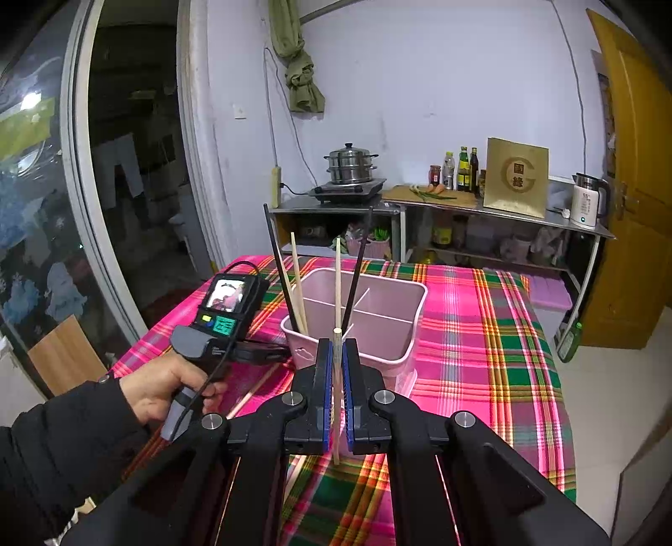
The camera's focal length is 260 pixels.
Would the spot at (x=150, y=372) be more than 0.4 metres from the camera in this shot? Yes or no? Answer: no
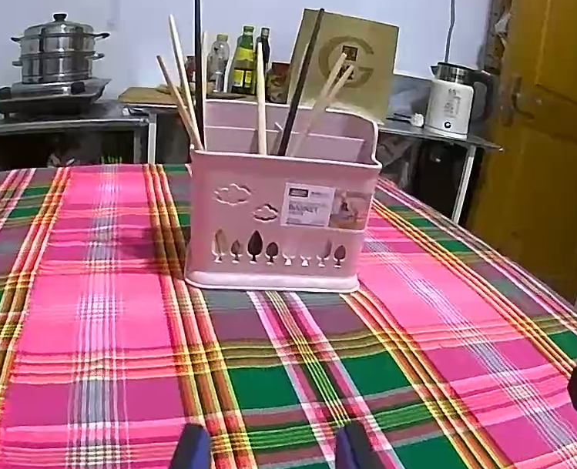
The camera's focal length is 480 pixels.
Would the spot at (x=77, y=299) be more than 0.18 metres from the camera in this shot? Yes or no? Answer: yes
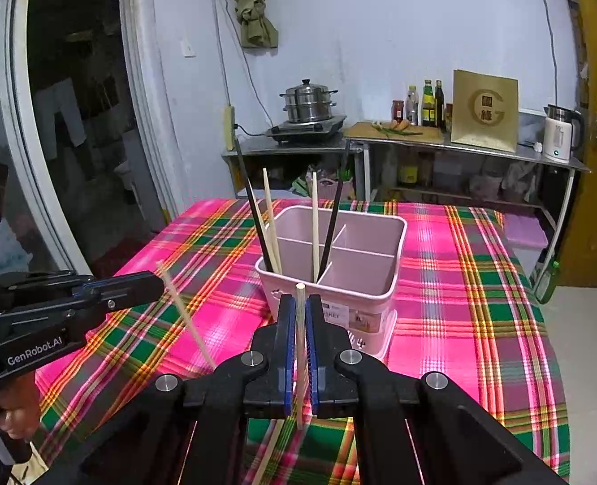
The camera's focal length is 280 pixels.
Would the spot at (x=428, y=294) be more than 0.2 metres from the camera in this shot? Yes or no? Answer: yes
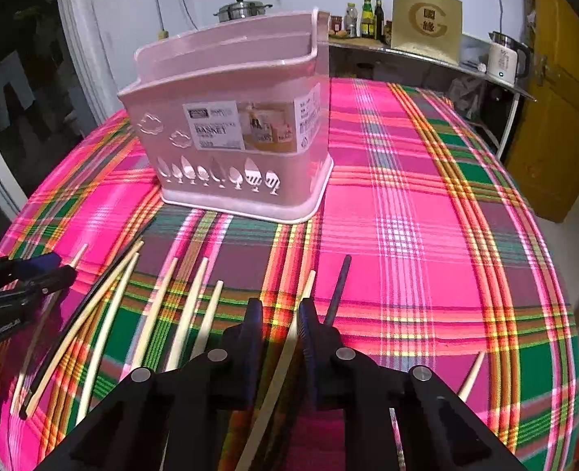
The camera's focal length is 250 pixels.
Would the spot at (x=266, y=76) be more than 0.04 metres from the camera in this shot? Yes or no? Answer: yes
